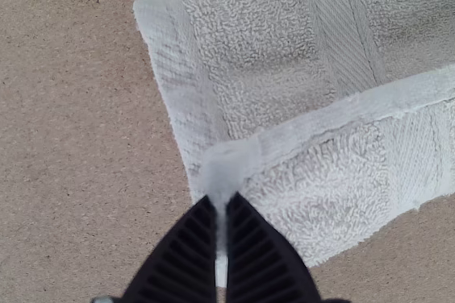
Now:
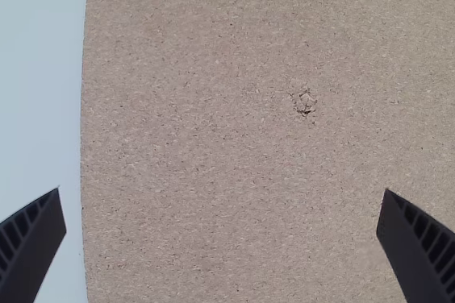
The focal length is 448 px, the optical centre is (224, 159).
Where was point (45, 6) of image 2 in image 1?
out of view
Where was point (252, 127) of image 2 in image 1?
[40, 26]
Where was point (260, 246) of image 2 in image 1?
[74, 143]
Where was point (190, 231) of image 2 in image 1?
[12, 144]
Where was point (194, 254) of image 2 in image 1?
[21, 165]
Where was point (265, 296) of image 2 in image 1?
[96, 195]
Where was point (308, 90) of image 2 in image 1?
out of view
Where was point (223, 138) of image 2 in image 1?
[17, 46]
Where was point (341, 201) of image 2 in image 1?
[146, 75]
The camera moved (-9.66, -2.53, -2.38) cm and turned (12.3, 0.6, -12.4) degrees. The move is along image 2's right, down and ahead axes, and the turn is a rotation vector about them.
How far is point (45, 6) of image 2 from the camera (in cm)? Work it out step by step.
Same point in image 1: out of view, so can't triangulate
Depth by eye ≈ 23.5 cm
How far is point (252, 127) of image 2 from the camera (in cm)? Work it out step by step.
Same point in image 1: (40, 26)
Lens distortion: too large to triangulate
Depth by eye ≈ 23.1 cm
